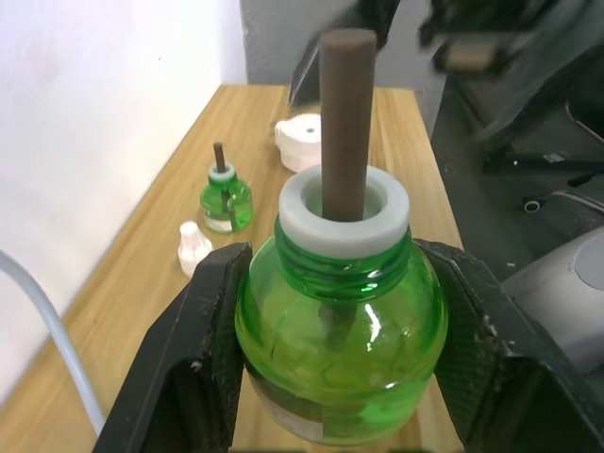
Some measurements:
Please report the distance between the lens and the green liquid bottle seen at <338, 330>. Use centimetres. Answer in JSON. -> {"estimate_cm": 6.6}
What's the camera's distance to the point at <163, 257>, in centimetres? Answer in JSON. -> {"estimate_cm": 30.6}
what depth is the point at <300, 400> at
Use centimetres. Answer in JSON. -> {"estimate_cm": 6.8}
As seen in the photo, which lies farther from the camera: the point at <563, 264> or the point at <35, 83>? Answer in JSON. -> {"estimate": "point at <563, 264>"}
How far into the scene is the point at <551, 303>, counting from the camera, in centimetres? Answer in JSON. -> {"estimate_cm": 31.0}
